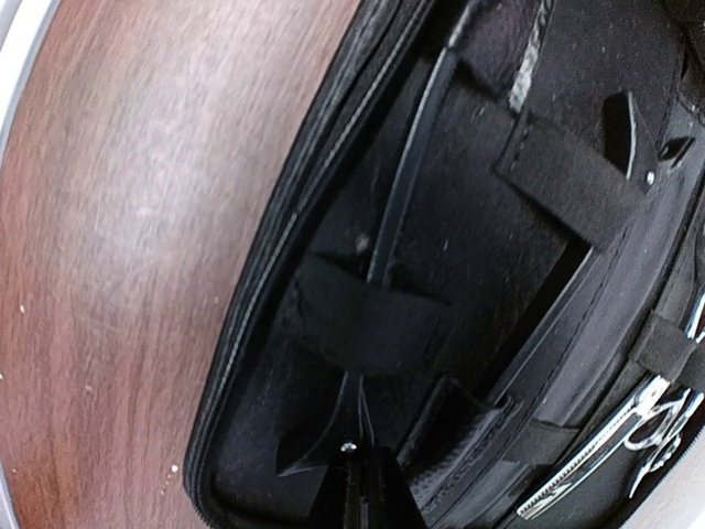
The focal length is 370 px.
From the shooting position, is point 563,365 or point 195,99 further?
point 563,365

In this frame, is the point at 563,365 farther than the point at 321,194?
Yes

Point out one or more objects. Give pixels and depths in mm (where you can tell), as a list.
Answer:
- thin black stick (405, 176): 76 mm
- elastic band (365, 326)

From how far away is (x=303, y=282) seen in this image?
7.8 cm

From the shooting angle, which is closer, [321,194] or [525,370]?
[321,194]

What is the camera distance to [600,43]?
0.071 m

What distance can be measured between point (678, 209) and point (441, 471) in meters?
0.110

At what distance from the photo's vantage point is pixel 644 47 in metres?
0.072

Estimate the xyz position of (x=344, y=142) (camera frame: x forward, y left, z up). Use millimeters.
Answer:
(71, 3, 23)

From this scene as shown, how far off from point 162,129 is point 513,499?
0.556 feet

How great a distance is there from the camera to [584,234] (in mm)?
74

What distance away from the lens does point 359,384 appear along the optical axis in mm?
92

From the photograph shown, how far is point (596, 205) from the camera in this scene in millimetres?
72

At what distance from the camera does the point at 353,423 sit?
0.306 ft

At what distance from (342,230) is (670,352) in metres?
0.123

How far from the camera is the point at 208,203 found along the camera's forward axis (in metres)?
0.076

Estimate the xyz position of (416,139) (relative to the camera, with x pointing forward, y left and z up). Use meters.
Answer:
(0.074, -0.012, 0.025)

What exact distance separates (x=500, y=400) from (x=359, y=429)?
0.131 feet
